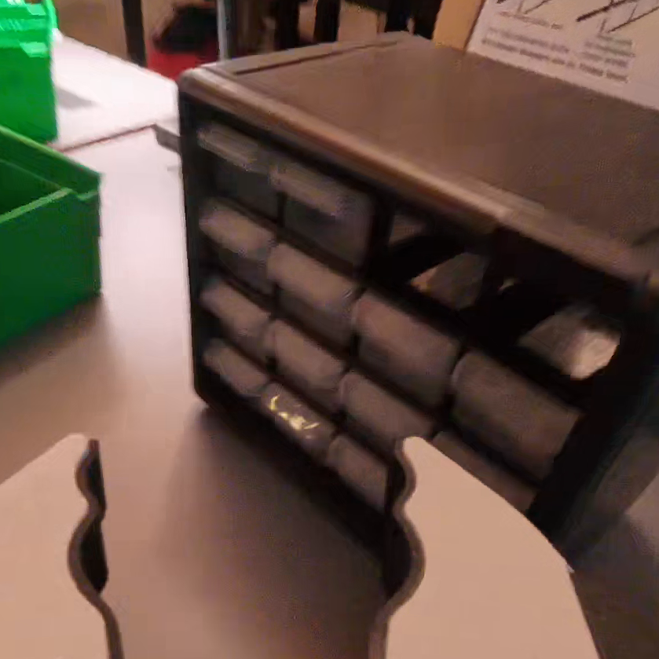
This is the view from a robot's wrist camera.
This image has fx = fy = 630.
What's the as-the-crow-flies distance from the point at [559, 37] to the point at [331, 20]?
(1) 226 centimeters
(2) 412 centimeters
-> (1) 226 centimeters
Depth to the point at [546, 214], please.
(1) 24 centimeters
(2) 35 centimeters
-> (1) 24 centimeters
Depth of the point at [536, 646] from the viewer?
(1) 8 centimeters
(2) 5 centimeters
-> (1) 8 centimeters
Quick one: depth of the point at [331, 20]?
(1) 461 centimeters
(2) 262 centimeters
(3) 149 centimeters
-> (2) 262 centimeters
distance camera the point at [366, 366]
(1) 75 centimeters
(2) 50 centimeters
(3) 33 centimeters
-> (3) 33 centimeters
Would you say the point at [559, 37] is behind the point at [580, 554], depth-wise, from the camera's view?
(1) Yes
(2) No
-> (1) Yes
Next, the distance between the point at [546, 214] and the point at [485, 158].
(1) 5 centimeters
(2) 8 centimeters
(3) 2 centimeters
(4) 3 centimeters
-> (1) 5 centimeters
